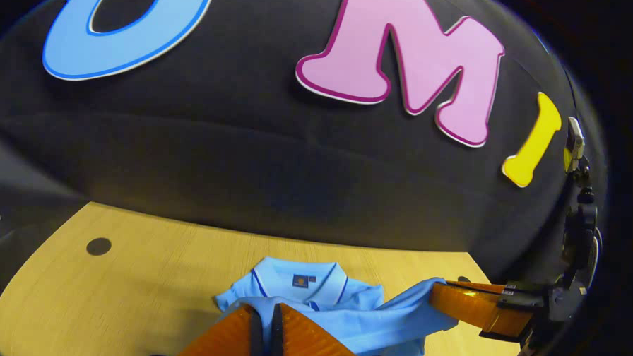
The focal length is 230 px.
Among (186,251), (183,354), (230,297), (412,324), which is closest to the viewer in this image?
(183,354)

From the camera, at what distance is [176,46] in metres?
0.182

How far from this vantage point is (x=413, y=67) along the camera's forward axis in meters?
0.246

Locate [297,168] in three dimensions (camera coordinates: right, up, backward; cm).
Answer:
(-2.5, 1.5, -31.2)

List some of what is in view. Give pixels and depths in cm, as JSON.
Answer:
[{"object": "bench", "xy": [115, 313], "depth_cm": 15.8}]

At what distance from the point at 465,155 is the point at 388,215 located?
0.621ft

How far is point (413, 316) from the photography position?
153 mm

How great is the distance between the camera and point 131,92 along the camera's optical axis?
198 mm

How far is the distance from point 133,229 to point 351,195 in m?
0.402

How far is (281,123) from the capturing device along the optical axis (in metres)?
0.269

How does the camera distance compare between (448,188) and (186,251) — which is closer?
(186,251)

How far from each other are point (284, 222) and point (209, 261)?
15.0cm

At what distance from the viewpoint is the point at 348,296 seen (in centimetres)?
34.5

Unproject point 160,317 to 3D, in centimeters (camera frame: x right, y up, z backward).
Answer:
(-19.8, -20.6, -19.2)

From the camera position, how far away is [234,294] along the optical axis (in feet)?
0.927

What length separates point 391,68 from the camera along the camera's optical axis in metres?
0.245

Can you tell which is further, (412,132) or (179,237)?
(179,237)

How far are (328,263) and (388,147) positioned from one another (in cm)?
25.9
